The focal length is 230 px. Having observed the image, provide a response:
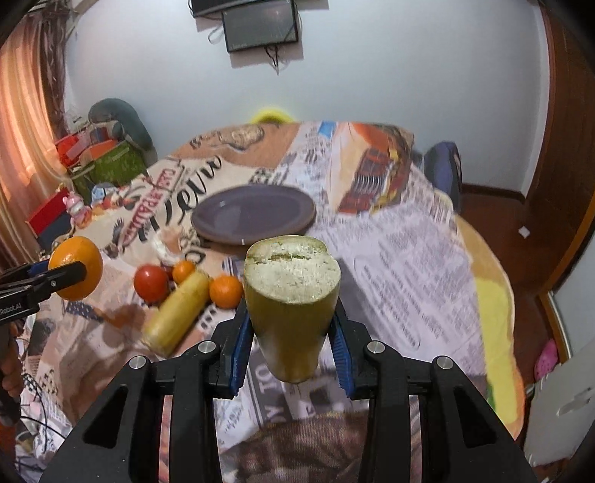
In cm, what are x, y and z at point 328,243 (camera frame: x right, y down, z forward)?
(4.1, 0.2, 31.0)

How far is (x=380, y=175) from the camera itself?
0.432 m

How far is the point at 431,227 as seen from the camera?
310 mm

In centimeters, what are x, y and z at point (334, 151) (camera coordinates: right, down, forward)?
(8.5, -20.4, 50.1)

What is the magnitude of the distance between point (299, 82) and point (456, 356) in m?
1.373

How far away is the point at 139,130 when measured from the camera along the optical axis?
1192mm

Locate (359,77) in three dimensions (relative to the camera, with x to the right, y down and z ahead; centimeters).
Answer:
(35.3, -91.3, 103.8)

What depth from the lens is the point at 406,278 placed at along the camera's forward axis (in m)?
0.253

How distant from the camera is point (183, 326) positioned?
20.4 centimetres

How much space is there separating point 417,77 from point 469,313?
137.8cm

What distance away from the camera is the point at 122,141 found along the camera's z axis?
1.172m

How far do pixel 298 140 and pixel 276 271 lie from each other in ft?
1.839

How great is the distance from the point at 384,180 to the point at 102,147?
5.256ft

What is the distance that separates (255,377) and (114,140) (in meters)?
1.710

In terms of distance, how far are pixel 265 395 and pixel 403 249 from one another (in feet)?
0.779

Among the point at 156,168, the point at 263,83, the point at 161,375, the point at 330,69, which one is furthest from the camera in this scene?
the point at 263,83

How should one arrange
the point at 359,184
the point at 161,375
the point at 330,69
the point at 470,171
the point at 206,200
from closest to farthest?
the point at 161,375 < the point at 206,200 < the point at 359,184 < the point at 330,69 < the point at 470,171

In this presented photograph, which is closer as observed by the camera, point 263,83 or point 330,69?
point 330,69

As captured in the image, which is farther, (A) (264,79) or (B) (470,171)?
(B) (470,171)

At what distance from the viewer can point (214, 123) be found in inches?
50.20

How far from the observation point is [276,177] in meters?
0.475

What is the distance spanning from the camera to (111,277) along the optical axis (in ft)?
0.888

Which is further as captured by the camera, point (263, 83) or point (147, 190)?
point (263, 83)
